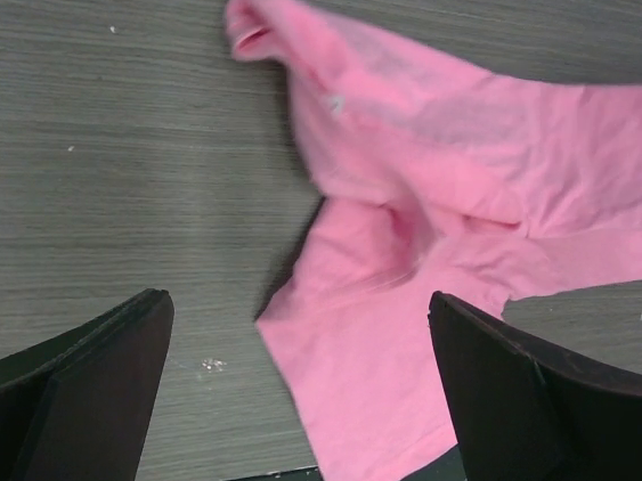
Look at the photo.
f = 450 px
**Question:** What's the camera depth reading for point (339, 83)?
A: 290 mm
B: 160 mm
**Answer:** A

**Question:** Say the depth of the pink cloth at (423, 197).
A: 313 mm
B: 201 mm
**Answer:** A

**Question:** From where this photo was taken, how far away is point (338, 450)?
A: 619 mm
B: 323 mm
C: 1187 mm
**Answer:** B

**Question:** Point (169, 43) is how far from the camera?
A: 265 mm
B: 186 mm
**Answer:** A

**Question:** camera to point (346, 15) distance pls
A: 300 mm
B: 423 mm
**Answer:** A

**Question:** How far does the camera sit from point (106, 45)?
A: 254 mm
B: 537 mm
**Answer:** A

